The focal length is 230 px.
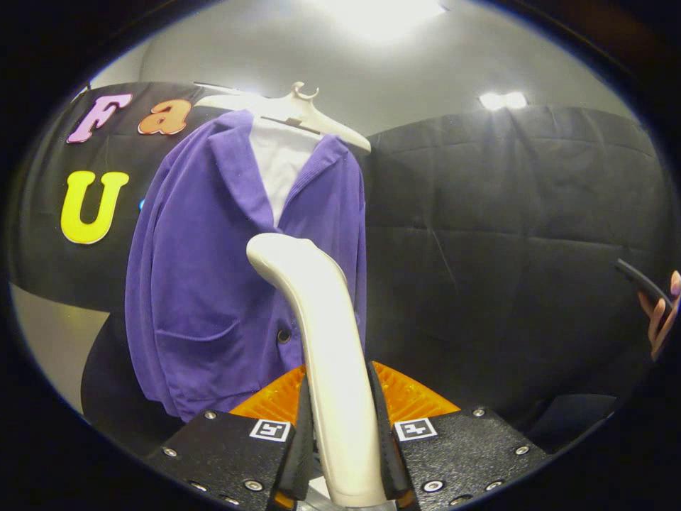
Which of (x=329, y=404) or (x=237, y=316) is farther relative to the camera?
(x=237, y=316)

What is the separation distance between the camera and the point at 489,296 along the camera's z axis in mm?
588

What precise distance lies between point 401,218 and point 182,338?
2.764 feet

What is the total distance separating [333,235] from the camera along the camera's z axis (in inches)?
15.05

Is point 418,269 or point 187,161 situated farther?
point 418,269

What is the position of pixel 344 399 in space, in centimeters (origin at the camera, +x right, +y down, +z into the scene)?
(0.2, 7.5, 8.6)

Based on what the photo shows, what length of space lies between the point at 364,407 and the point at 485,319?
679mm

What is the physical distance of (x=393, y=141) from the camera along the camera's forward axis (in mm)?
961

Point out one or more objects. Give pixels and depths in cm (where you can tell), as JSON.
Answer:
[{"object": "purple jacket", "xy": [216, 283], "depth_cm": 27.7}, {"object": "white garment steamer", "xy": [325, 341], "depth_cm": 11.0}, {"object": "white shirt", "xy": [279, 167], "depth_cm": 34.5}, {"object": "hanger", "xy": [301, 110]}]

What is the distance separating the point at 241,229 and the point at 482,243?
0.66 metres

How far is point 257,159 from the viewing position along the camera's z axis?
323 millimetres

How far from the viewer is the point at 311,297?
12.6 centimetres

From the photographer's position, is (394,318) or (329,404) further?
(394,318)

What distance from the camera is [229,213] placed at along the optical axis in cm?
28.1

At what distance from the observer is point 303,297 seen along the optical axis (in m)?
0.13

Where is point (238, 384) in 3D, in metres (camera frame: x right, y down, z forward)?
(-0.158, 0.224, 0.280)

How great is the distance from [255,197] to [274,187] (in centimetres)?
5.6

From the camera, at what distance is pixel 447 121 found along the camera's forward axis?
2.383 ft
